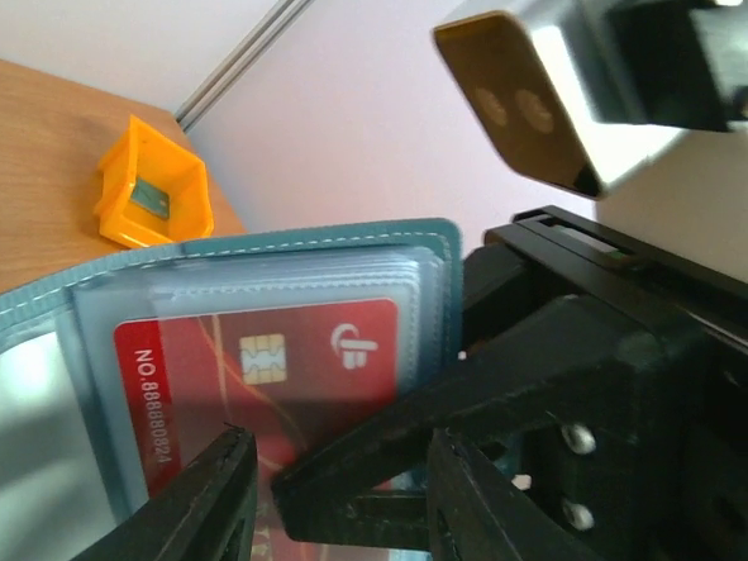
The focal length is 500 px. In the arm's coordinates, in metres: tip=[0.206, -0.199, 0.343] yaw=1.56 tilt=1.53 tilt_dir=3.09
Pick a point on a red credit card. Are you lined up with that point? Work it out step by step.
Red credit card: at (294, 375)
Where the gripper would land if lowered vertically: (273, 498)
Gap right in the picture: about -0.014 m, ignoring height (the point only appears right of the landing spot because of the viewpoint)
Gap up in the picture: about 0.012 m
Picture right, in the arm's axes = (cos(yaw), sin(yaw)) = (cos(1.56), sin(1.56)) = (0.011, 1.000)
Picture up, in the arm's axes = (-sin(yaw), cos(yaw)) = (-1.000, 0.011)
Move = gap right * picture right + gap up * picture up = -0.014 * (0.011, 1.000) + 0.012 * (-1.000, 0.011) = (-0.012, -0.014) m
New position = tip + move = (0.206, -0.199) + (-0.012, -0.014) = (0.194, -0.213) m
Distance to move = sqrt((-0.012)^2 + (-0.014)^2) = 0.018 m
Lined up (within 0.02 m)? 0.018 < 0.02, so yes
